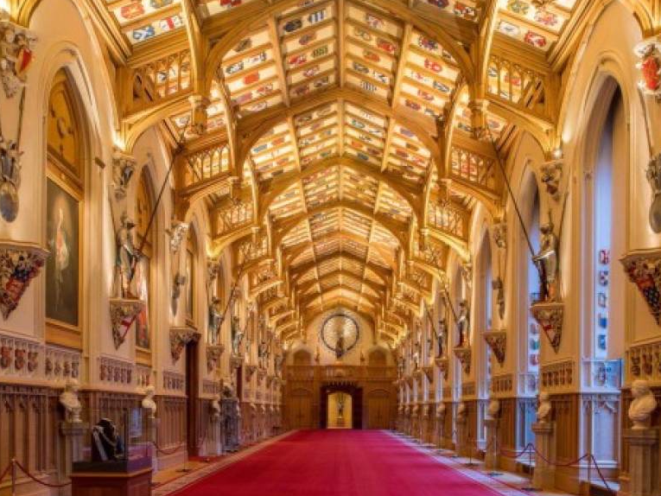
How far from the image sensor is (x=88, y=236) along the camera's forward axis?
17852 millimetres

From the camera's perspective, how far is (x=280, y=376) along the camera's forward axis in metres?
62.3

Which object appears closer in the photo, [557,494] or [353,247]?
[557,494]

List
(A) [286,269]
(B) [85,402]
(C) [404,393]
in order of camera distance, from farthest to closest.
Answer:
1. (C) [404,393]
2. (A) [286,269]
3. (B) [85,402]

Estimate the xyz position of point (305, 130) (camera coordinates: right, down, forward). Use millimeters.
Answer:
(-791, -3697, 30385)

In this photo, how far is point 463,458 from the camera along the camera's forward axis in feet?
97.9

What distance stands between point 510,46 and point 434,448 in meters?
20.8

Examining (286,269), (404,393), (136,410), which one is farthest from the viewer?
(404,393)

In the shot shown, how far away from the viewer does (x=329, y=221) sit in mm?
44248

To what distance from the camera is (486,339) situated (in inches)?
994

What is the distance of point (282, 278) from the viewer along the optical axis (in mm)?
44788

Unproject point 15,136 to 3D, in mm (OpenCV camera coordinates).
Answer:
(-4456, -1581, 13649)

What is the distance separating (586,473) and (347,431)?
42.4 metres

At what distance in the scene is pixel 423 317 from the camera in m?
46.5

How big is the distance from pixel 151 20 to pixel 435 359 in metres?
23.3

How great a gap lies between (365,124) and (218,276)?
331 inches

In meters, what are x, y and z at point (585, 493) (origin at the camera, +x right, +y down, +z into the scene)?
(4.59, 4.43, 17.30)

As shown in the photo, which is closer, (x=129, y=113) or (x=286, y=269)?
(x=129, y=113)

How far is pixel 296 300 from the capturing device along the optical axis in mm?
58170

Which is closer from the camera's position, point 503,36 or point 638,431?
point 638,431

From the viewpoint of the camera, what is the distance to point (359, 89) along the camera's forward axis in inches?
1073

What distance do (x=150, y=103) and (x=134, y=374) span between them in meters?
5.84

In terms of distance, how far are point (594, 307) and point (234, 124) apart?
12.0 meters
